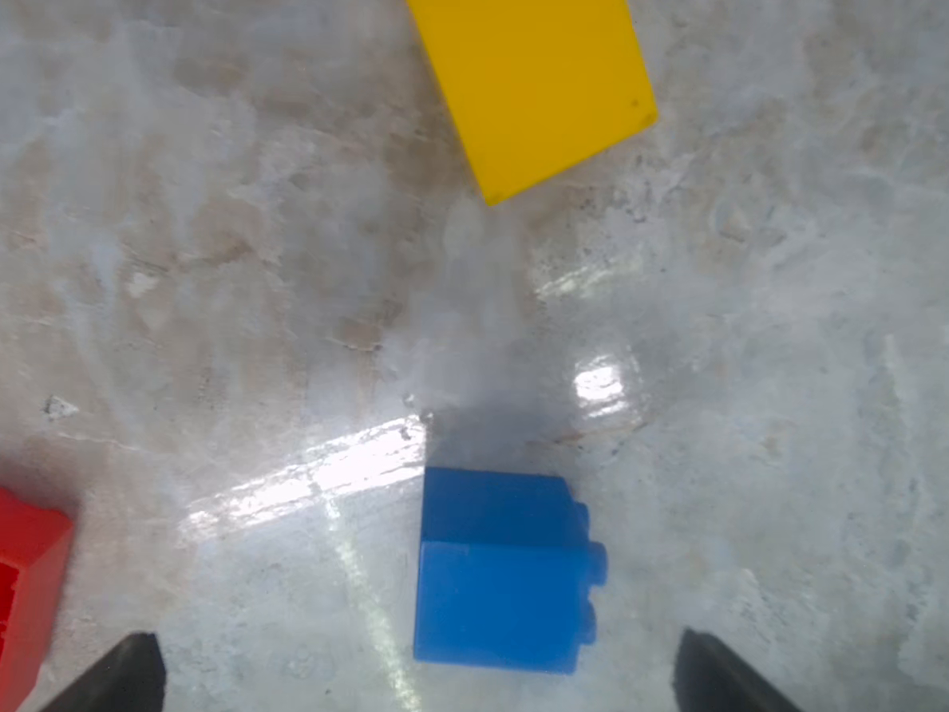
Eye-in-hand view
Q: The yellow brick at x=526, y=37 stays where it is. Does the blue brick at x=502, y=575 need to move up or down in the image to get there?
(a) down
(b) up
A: b
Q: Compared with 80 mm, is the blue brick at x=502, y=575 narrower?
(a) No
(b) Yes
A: b
